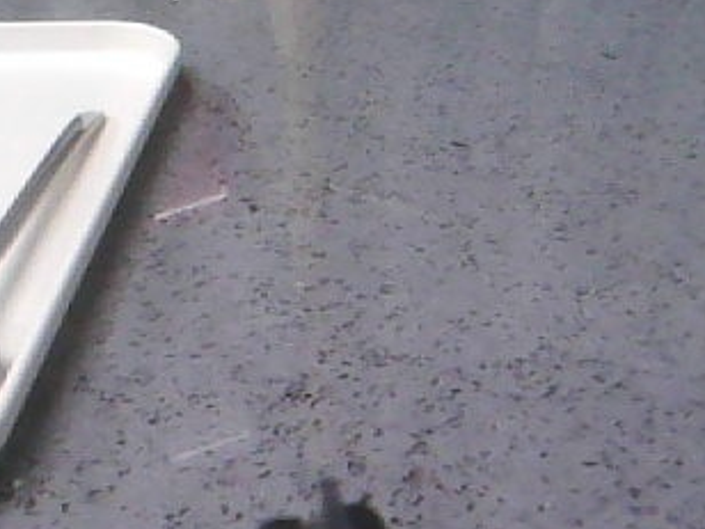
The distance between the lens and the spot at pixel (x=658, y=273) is 11 in.
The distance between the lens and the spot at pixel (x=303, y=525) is 4 in.
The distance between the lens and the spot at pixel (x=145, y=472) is 9 in.
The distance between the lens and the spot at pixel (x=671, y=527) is 8 in.
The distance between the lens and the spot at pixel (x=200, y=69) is 16 in.
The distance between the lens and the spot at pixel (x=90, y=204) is 13 in.
